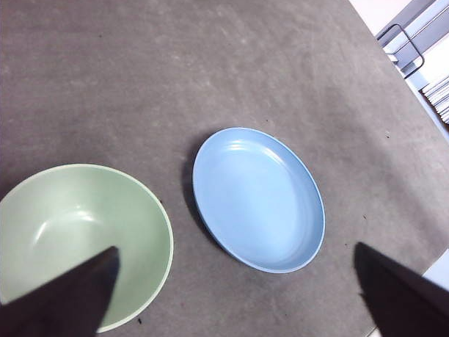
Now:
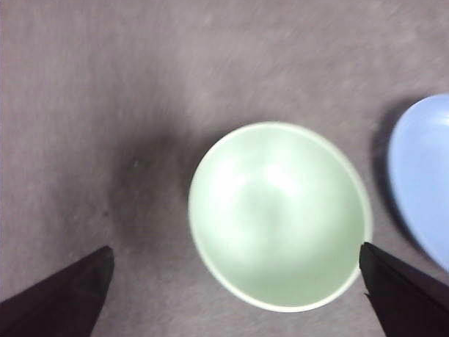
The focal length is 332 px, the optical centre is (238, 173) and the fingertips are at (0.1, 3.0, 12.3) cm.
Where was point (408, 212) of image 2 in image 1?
[209, 226]
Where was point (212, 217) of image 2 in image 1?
[19, 265]
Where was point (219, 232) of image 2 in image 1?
[29, 278]
